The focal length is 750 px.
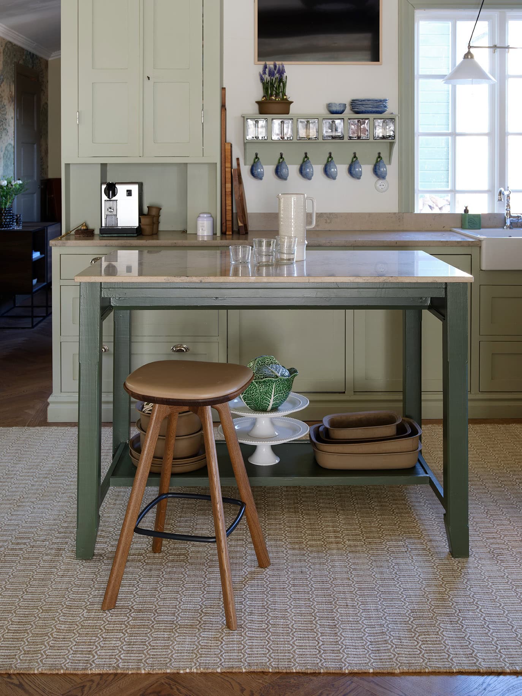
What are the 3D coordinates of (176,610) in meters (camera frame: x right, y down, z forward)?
(-0.25, 0.77, 2.20)

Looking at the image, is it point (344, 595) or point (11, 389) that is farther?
point (11, 389)

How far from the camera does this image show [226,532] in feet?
7.19

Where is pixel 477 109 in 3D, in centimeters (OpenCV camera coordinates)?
(138, -152, 477)

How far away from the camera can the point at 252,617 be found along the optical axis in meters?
2.16

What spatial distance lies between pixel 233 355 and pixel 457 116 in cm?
216

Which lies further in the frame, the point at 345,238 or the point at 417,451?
the point at 345,238

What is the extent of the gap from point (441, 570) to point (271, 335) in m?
1.92

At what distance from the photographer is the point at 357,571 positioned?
2.45m

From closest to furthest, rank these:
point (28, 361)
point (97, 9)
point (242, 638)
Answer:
point (242, 638) → point (97, 9) → point (28, 361)

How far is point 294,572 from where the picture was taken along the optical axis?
244cm

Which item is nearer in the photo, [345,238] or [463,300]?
[463,300]

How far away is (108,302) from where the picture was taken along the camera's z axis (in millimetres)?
2520

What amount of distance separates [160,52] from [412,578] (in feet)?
10.2

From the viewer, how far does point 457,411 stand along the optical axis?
8.24 feet

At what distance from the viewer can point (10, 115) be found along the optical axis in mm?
7898

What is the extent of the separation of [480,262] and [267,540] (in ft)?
7.07

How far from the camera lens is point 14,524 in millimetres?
2805

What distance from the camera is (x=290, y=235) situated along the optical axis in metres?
2.88

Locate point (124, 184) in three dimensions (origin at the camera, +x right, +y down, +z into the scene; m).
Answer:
(-0.81, -0.97, 4.43)

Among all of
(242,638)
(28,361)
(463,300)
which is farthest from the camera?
(28,361)

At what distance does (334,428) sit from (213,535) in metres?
0.64

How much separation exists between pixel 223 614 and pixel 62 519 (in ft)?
3.09
